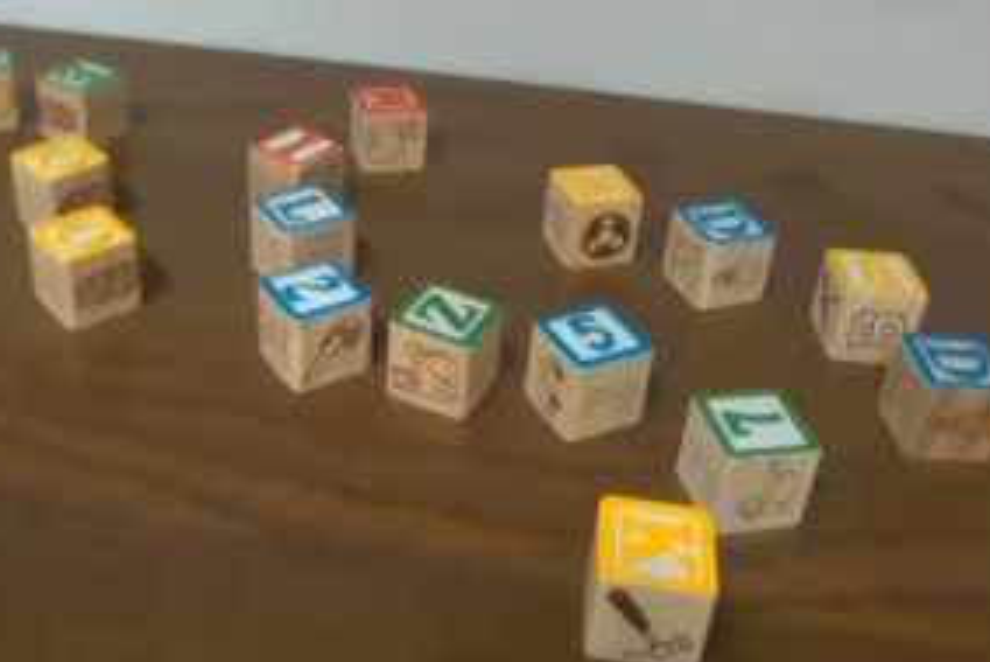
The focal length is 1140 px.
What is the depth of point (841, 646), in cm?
30.3
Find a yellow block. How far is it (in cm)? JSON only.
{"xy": [655, 576], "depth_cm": 28.4}
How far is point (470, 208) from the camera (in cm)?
50.1
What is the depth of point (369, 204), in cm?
49.6
